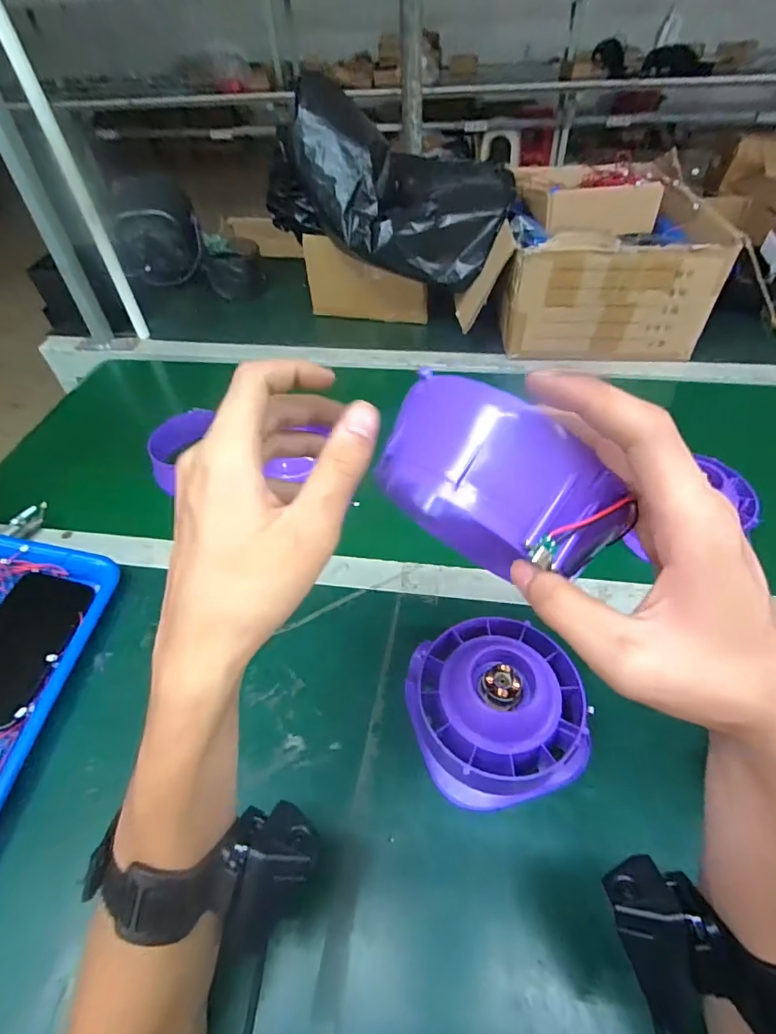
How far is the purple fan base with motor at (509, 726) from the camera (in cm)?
38.6
